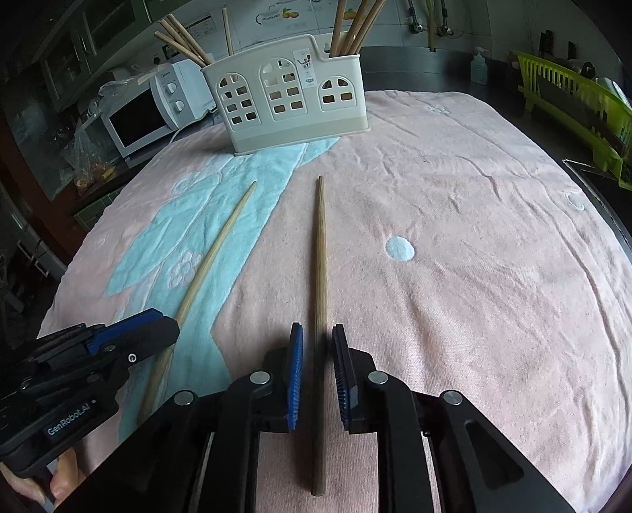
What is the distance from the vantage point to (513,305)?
11.2cm

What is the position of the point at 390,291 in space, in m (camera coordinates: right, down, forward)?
(0.044, 0.020, 0.140)

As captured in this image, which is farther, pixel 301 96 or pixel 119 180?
pixel 119 180

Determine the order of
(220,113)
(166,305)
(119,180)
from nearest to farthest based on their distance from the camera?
1. (166,305)
2. (220,113)
3. (119,180)

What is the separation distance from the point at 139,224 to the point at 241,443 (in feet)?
1.053

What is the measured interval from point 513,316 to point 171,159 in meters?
0.576

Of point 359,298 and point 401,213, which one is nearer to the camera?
point 359,298

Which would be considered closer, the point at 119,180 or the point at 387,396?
the point at 387,396

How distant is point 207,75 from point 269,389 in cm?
33.9

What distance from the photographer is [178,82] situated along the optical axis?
55.2cm

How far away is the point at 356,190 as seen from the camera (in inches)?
8.17

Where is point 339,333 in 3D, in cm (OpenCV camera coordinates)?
(1.1, 3.6, 11.1)

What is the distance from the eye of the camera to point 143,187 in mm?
362

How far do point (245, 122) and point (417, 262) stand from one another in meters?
0.277

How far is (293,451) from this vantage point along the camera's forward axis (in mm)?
91

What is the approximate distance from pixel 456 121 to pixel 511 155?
112 mm

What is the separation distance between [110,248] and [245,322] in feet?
0.872

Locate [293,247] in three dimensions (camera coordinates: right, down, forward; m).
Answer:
(-0.016, -0.006, 0.179)

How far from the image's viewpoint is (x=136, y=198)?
1.110 ft

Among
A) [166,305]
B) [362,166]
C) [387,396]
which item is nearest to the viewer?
[387,396]

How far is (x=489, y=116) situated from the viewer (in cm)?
30.5

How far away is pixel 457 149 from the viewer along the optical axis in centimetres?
23.1

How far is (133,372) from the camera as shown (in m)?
0.133
